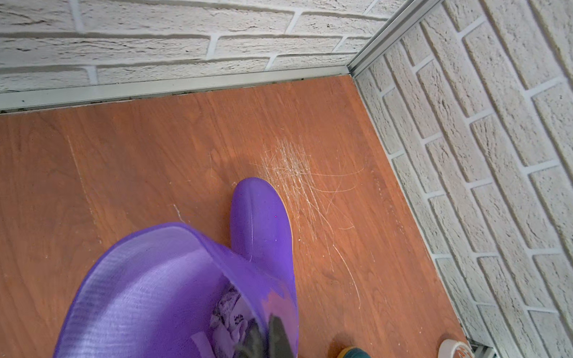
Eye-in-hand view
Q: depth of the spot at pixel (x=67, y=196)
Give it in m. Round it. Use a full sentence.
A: From where the picture was taken, the spot at pixel (x=67, y=196) is about 0.27 m away.
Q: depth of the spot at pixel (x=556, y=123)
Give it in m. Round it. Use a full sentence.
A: From where the picture was taken, the spot at pixel (x=556, y=123) is about 0.43 m away.
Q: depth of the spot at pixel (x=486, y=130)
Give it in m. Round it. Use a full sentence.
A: From where the picture was taken, the spot at pixel (x=486, y=130) is about 0.50 m away.
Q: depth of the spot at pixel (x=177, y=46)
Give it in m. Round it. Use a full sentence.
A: From where the picture was taken, the spot at pixel (x=177, y=46) is about 0.36 m away.
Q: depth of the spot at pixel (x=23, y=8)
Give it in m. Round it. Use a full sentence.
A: From where the picture was taken, the spot at pixel (x=23, y=8) is about 0.22 m away.
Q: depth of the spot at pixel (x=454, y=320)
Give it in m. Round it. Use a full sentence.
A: From where the picture was taken, the spot at pixel (x=454, y=320) is about 0.57 m away.
